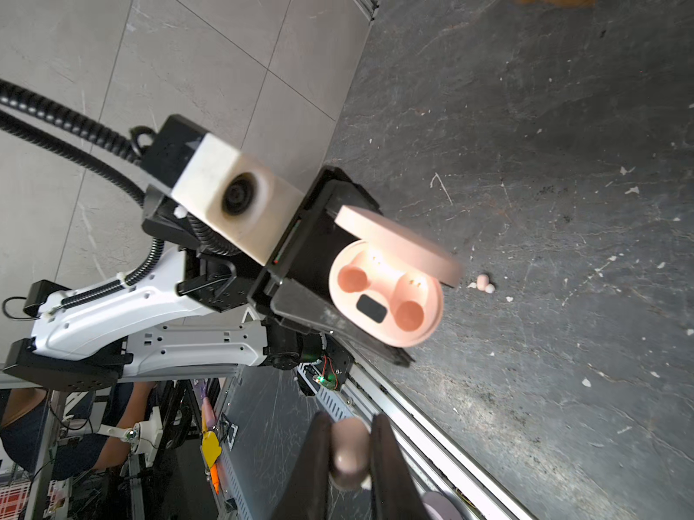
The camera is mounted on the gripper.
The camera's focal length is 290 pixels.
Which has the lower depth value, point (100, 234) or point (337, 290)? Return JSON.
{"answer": "point (337, 290)"}
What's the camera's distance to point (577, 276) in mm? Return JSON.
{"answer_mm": 336}
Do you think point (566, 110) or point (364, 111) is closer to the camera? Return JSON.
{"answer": "point (566, 110)"}
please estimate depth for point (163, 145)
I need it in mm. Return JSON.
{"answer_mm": 125}
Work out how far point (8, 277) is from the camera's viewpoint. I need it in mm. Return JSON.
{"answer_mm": 535}
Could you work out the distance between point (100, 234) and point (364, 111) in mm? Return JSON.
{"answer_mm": 611}
